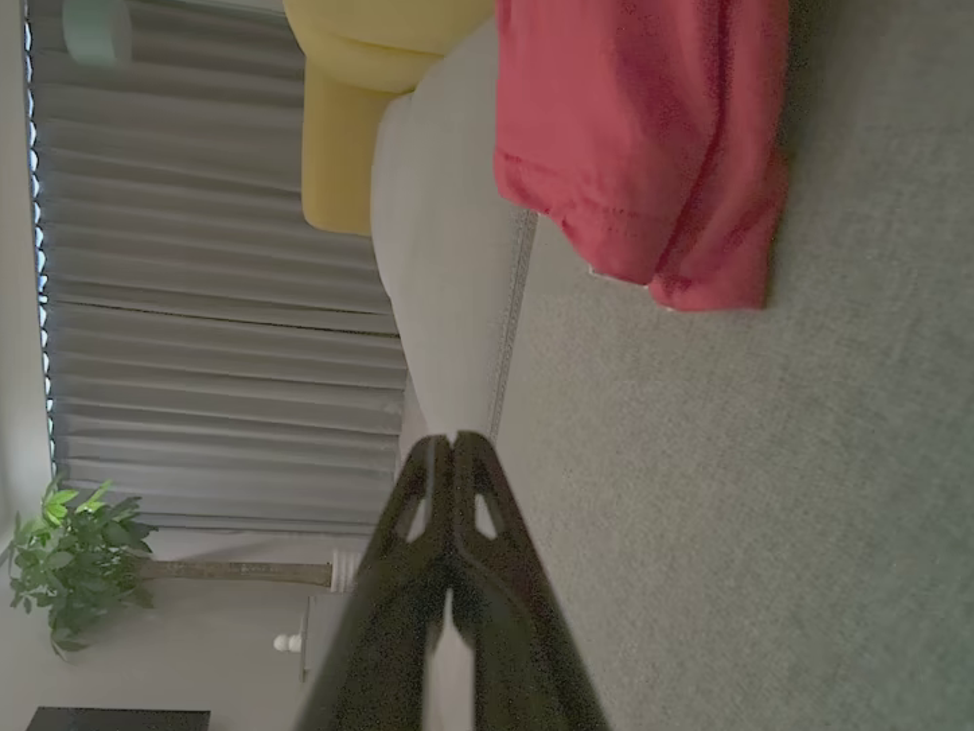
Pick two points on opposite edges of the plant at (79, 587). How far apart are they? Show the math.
Real size ≈ 74.8 cm
Endpoints: (76, 650), (84, 498)
Apparent size = sqrt((84 - 76)^2 + (650 - 498)^2) = 152 px
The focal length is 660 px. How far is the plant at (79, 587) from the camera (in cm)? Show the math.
Depth = focal length * real size / apparent size = 660 * 74.8 / 152 = 324.8 cm
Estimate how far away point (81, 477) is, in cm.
400.2
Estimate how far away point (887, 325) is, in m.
0.13
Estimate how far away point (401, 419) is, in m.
4.08
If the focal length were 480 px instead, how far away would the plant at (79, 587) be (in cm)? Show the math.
Depth = focal length * real size / apparent size = 480 * 74.8 / 152 = 236.2 cm
